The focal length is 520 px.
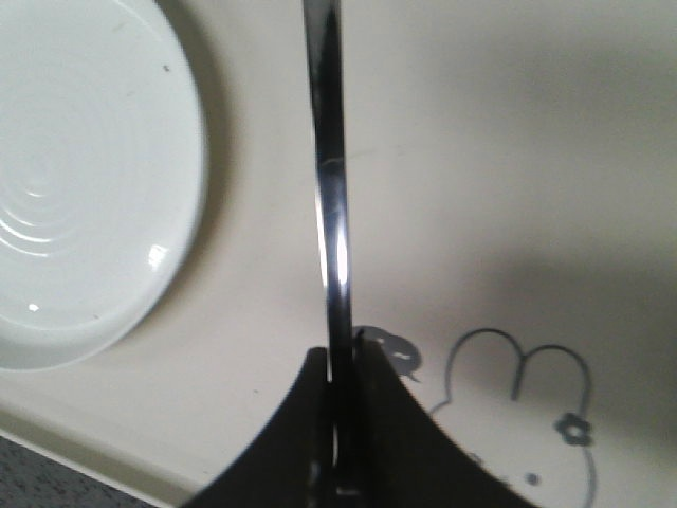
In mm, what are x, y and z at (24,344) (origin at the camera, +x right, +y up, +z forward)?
(-141, -47, 238)

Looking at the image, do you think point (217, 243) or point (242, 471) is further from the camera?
point (217, 243)

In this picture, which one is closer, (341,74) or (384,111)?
(341,74)

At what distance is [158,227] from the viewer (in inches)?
8.74

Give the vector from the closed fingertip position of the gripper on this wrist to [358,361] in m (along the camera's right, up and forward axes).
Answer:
(0.002, 0.008, -0.013)

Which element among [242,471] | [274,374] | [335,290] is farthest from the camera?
[274,374]

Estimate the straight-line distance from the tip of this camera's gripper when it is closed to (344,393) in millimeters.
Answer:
17

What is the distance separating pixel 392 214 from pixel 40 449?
0.633ft

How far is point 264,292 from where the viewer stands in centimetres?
21.2

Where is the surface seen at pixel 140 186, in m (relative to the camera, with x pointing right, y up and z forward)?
(-0.084, 0.024, 0.225)

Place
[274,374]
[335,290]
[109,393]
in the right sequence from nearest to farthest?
[335,290]
[274,374]
[109,393]

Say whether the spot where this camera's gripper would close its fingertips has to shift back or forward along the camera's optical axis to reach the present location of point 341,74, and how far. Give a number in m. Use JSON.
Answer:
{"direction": "back", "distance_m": 0.029}

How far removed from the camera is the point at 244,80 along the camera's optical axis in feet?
0.694

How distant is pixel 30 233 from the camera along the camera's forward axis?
242 mm

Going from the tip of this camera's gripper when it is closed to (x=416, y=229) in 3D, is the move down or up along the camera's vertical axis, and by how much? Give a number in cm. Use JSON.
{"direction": "up", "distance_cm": 3.7}

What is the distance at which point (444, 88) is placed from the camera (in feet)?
0.639

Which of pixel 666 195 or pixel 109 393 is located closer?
pixel 666 195

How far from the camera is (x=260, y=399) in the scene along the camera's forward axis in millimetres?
214

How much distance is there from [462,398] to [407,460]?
132 mm

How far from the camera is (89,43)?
233 mm

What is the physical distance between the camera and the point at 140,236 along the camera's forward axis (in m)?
0.225

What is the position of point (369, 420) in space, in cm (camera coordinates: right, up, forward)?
(0.5, -2.8, 8.3)

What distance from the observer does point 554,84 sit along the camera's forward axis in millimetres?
185

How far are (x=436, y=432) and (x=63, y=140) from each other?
222mm

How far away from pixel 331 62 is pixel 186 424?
0.186 metres

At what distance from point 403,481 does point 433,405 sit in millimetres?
138

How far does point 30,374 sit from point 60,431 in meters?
0.030
